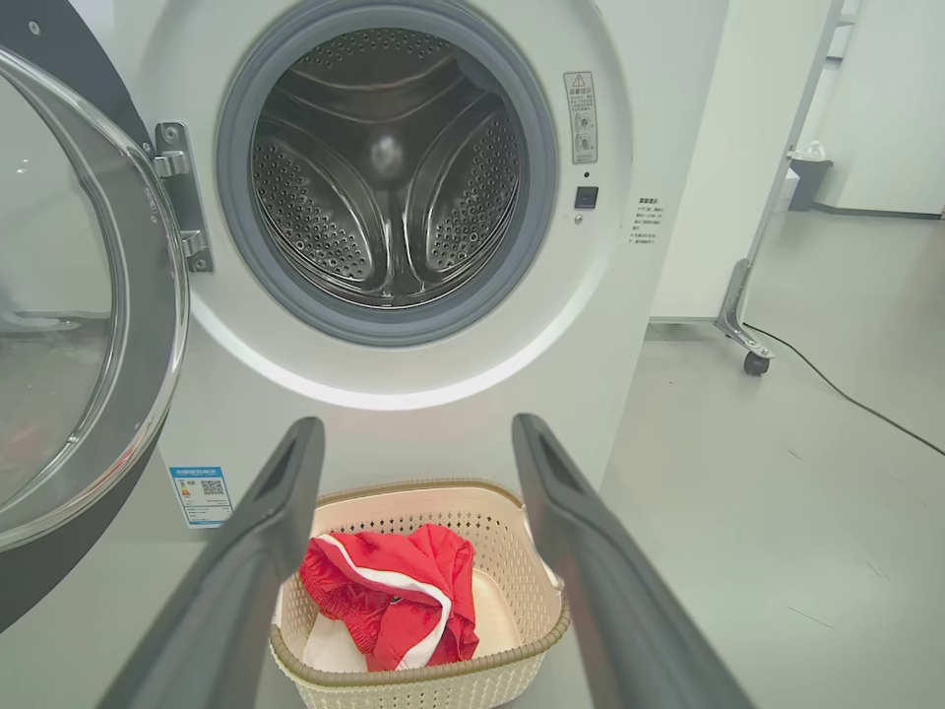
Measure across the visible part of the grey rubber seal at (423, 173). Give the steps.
Physical size ≈ 31.3 cm
Edges: (217, 173), (557, 173)
Size in the image = 557 - 217 = 340 px
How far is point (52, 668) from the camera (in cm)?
48.2
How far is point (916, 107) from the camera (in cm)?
234.7
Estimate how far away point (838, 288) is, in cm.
157.0
